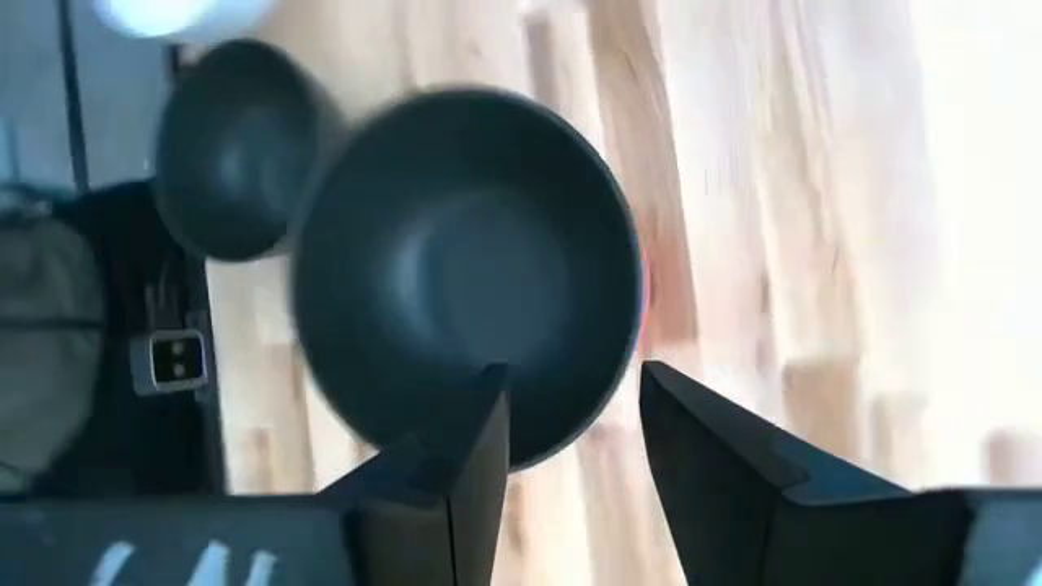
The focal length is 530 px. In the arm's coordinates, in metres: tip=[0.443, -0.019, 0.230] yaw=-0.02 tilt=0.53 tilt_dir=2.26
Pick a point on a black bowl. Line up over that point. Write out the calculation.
Black bowl: at (251, 129)
Spot straight below the gripper: (685, 335)
Error right in the image ≈ -0.311 m
Error up in the image ≈ 0.152 m
Image right, in the arm's axes = (cos(yaw), sin(yaw)) = (cos(-0.02), sin(-0.02)) = (1.000, -0.020)
Image up, in the arm's axes = (-sin(yaw), cos(yaw)) = (0.020, 1.000)
Move = error right * image right + error up * image up = -0.311 * (1.000, -0.020) + 0.152 * (0.020, 1.000) = (-0.308, 0.158) m
New position = tip + move = (0.443, -0.019) + (-0.308, 0.158) = (0.135, 0.139) m
Length of the move = sqrt((-0.308)^2 + 0.158^2) = 0.346 m
Already lined up (within 0.02 m)? 0.346 >= 0.02, so no
